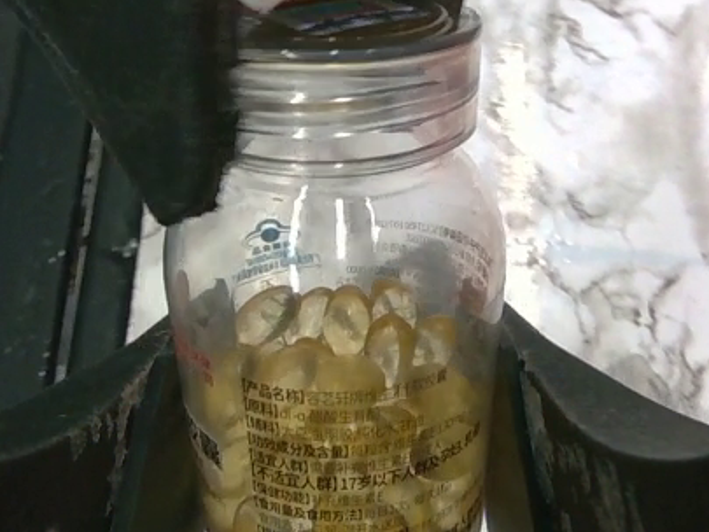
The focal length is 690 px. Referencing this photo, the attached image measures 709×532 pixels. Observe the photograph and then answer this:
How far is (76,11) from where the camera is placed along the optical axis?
0.247ft

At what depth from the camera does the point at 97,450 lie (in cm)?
7.9

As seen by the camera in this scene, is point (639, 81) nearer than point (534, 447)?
No

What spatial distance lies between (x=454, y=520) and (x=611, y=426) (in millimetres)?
39

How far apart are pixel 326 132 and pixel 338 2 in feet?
0.077

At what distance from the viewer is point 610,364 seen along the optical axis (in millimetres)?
295

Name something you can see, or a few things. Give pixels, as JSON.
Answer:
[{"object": "clear plastic bottle", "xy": [338, 317]}]

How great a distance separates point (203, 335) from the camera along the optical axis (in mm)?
97

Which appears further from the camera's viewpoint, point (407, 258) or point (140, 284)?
point (140, 284)

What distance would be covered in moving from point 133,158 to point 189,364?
0.033 meters

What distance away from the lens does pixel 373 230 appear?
89 millimetres

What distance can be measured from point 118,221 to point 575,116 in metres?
0.224

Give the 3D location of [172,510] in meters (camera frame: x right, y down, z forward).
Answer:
(-0.027, 0.037, 0.107)

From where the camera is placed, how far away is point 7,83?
0.350m

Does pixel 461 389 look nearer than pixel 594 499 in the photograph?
No

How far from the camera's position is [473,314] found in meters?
0.098

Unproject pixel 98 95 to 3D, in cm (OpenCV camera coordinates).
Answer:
(-3.0, -2.0, 8.0)

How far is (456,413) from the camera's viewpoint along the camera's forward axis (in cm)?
10.0
